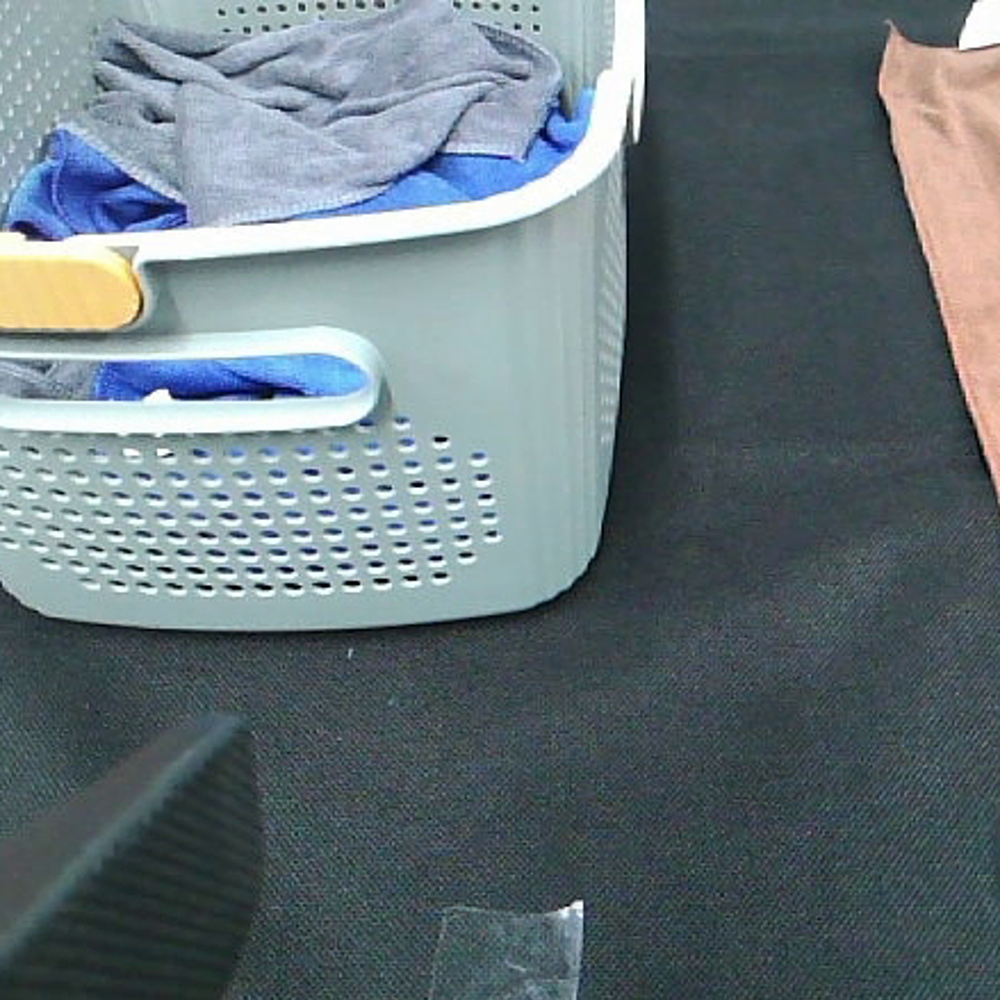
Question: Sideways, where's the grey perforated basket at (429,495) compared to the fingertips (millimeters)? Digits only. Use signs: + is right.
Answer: -60

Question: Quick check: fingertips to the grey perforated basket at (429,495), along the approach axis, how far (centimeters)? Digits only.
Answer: 23.5

